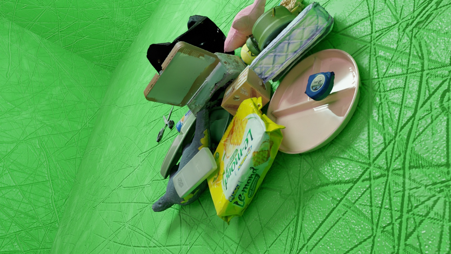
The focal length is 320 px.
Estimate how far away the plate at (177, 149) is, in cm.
96.7
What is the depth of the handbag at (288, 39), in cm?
72.6
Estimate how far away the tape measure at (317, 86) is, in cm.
60.4
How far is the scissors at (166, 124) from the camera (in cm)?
133.7
